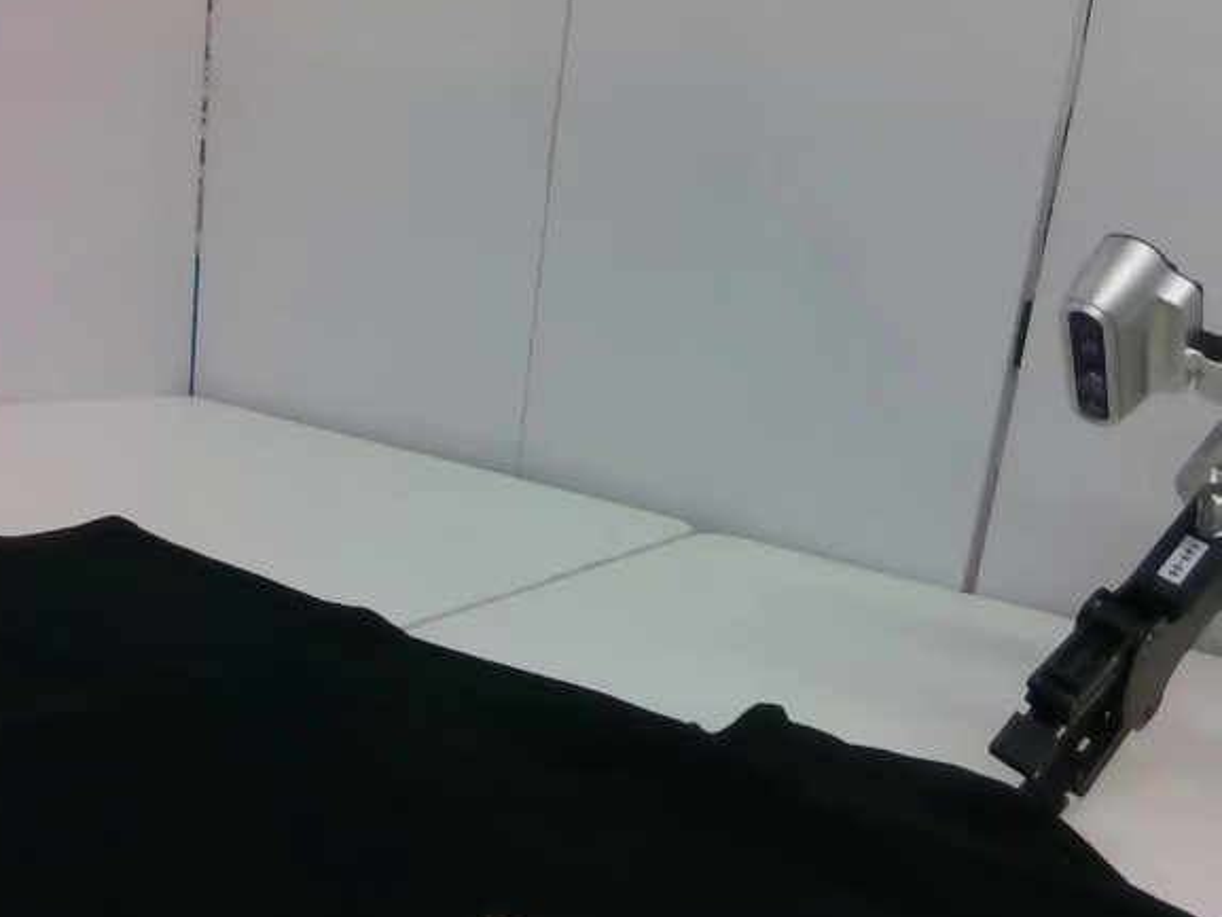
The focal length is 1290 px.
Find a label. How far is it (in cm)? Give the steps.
Position in the image: (1191, 549)
Opposite edges: (1167, 581), (1198, 541)
Size in pixels = sqrt((1198 - 1167)^2 + (581 - 541)^2) = 51 px
Physical size ≈ 2.2 cm
Distance from the camera = focal length * physical size / size in pixels = 1290 * 2.2 / 51 = 55.6 cm
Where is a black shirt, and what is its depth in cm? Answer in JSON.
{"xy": [166, 776], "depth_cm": 47.9}
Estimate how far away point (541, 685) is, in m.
0.60
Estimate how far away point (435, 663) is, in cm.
61.2
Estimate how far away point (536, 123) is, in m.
1.05
